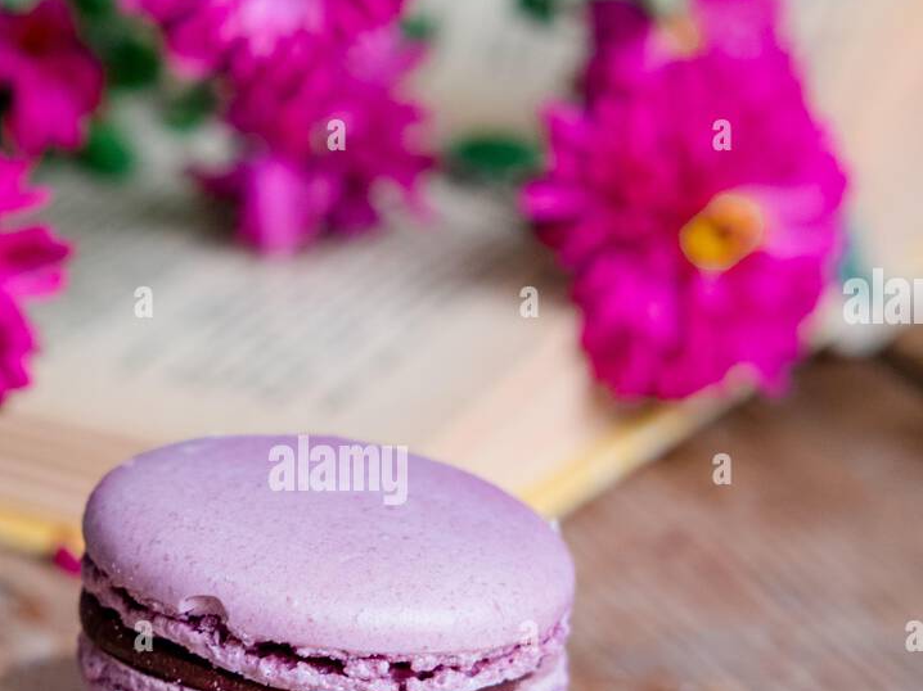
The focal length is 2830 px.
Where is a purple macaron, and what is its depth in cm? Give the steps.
Pixel: (323, 617)
Opposite edges: (84, 581), (562, 655)
Size in the image = √((562 - 84)² + (655 - 581)²) = 484 px
Actual size ≈ 4.4 cm
Distance = focal length × actual size / size in the image = 2830 × 4.4 / 484 = 25.7 cm
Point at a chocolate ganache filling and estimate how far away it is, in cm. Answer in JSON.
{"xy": [239, 685], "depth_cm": 25.3}
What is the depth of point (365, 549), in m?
0.257
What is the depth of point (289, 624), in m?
0.249
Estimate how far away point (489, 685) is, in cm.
25.7
